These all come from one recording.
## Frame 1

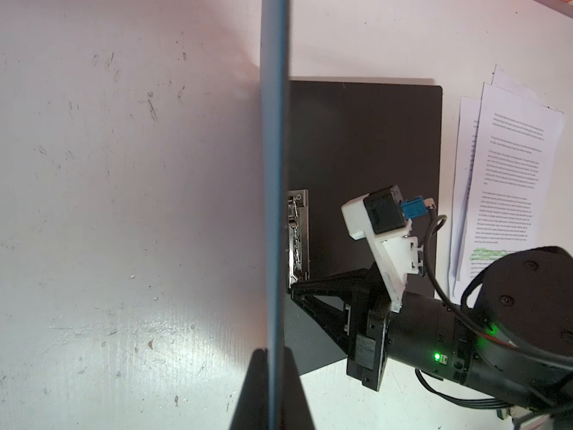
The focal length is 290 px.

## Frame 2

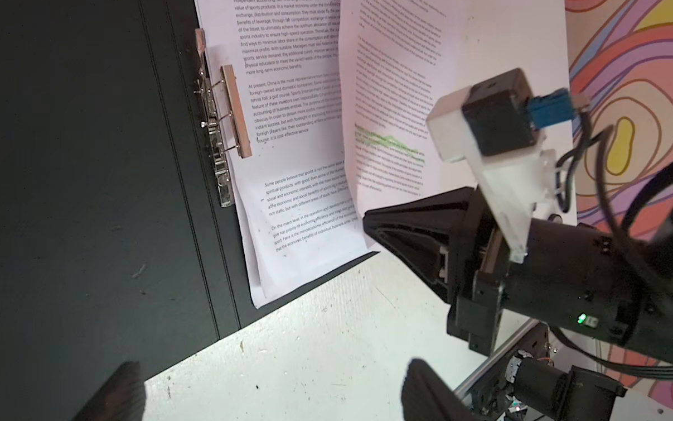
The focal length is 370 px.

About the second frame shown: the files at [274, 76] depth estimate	12.7 in.
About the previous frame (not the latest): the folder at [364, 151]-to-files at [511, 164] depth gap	5.6 in.
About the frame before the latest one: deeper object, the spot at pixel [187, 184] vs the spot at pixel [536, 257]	The spot at pixel [187, 184].
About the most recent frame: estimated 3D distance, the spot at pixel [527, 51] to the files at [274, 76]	17.4 in.
